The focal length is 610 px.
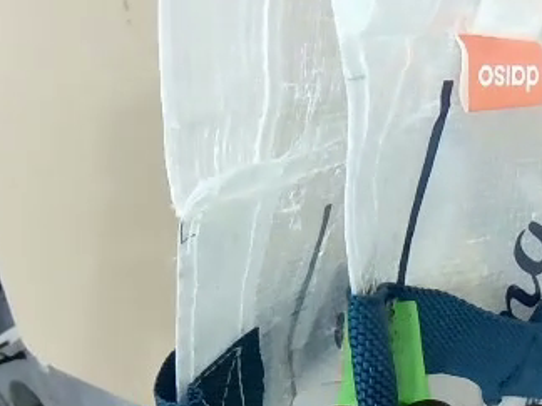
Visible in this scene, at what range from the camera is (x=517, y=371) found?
5.98 inches

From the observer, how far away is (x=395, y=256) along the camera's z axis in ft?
0.416

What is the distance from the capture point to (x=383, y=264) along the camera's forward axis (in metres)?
0.124

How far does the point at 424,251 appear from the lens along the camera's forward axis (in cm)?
13.3
